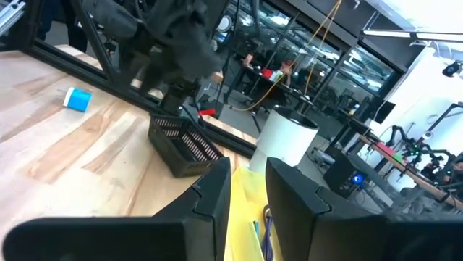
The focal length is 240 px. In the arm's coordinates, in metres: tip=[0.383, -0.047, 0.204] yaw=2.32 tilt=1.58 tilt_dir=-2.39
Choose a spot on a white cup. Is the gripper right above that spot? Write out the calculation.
White cup: pixel (287, 141)
Going straight down, the gripper lands: below the image
Error right in the image ≈ 0.148 m
Error up in the image ≈ 0.337 m
Image right, in the arm's axes = (cos(yaw), sin(yaw)) = (cos(2.32), sin(2.32)) = (-0.681, 0.732)
Image up, in the arm's axes = (-sin(yaw), cos(yaw)) = (-0.732, -0.681)
Move = error right × image right + error up × image up = 0.148 × (-0.681, 0.732) + 0.337 × (-0.732, -0.681) = (-0.347, -0.121) m
New position = tip + move = (0.383, -0.047) + (-0.347, -0.121) = (0.036, -0.168) m
Length of the move = √((-0.347)² + (-0.121)²) = 0.367 m
Lined up (within 0.02 m)? 0.367 ≥ 0.02, so no
